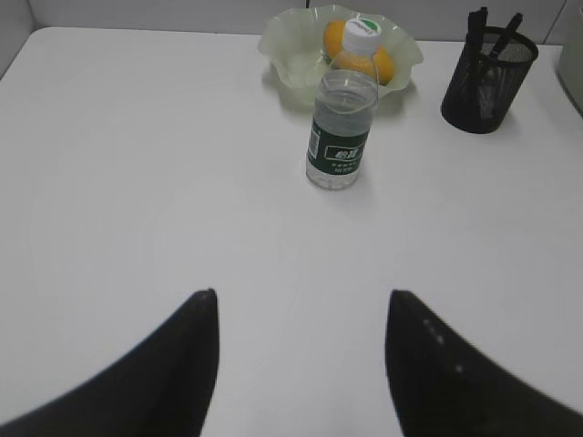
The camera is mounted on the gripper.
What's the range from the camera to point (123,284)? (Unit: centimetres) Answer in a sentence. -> Seen from the camera, point (123,284) lies at a depth of 38.6 cm.
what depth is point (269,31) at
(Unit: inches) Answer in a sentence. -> Along the camera's viewing axis, point (269,31) is 23.1 in out.
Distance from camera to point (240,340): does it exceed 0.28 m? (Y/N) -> Y.
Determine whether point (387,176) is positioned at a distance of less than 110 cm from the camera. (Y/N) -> Y.
